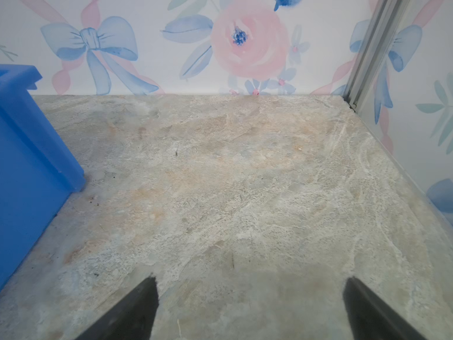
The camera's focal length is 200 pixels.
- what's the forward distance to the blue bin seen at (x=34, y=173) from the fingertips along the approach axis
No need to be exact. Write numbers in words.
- Ten centimetres.
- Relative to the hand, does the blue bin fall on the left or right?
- Left.
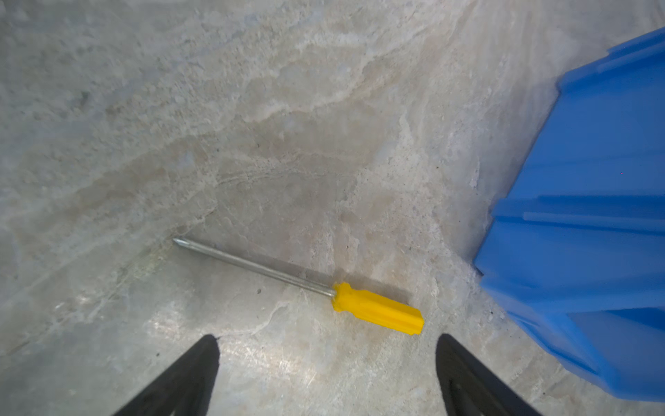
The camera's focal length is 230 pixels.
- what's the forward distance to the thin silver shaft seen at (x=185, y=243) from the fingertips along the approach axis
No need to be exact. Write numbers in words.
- Four centimetres.
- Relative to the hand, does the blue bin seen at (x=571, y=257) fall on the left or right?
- Right.
